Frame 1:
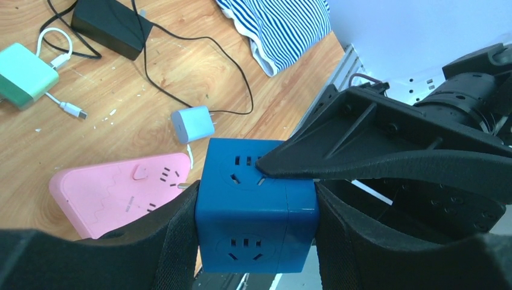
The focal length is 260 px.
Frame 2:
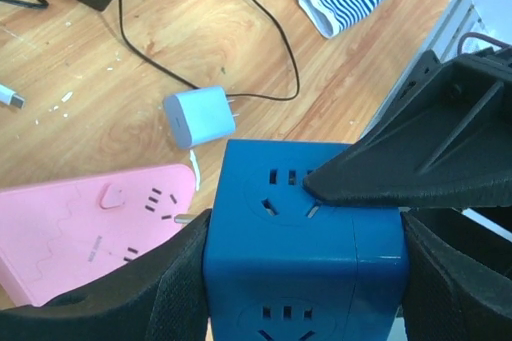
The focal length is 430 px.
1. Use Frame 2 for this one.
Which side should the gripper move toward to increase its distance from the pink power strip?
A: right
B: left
A
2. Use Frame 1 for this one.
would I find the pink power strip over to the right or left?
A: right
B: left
B
